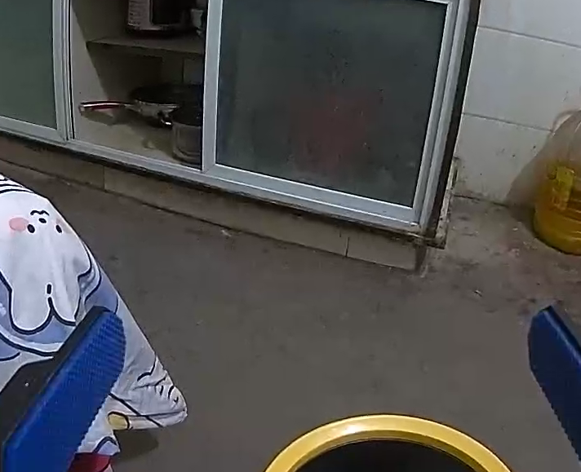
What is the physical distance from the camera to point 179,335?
101.6 centimetres

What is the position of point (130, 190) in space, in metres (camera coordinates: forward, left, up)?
(1.485, 0.491, 0.131)

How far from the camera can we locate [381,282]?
1232 millimetres

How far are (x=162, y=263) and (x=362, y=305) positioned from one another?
501 millimetres

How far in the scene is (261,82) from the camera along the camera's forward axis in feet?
3.918

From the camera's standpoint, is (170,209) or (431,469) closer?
(431,469)

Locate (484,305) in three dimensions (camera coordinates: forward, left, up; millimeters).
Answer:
(1159, -469, -180)

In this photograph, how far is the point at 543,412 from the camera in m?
0.856

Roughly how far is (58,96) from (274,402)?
3.783ft

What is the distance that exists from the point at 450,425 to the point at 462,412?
4.3 centimetres

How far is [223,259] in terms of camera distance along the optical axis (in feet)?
4.182

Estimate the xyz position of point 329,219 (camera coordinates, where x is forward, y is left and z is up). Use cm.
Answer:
(128.3, -9.9, 4.2)

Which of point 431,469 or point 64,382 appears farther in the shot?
point 431,469

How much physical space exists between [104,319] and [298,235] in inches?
48.18

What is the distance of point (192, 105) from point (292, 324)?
0.876 metres

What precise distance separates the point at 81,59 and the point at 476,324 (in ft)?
4.507

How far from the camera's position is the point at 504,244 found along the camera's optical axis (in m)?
1.419

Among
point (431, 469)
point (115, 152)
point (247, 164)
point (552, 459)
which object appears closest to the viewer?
point (431, 469)

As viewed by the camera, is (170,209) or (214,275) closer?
(214,275)

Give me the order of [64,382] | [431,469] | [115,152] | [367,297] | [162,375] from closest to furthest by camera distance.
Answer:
1. [64,382]
2. [431,469]
3. [162,375]
4. [367,297]
5. [115,152]

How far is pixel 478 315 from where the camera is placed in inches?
44.34

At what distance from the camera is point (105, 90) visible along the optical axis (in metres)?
1.585

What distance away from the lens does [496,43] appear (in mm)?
1424
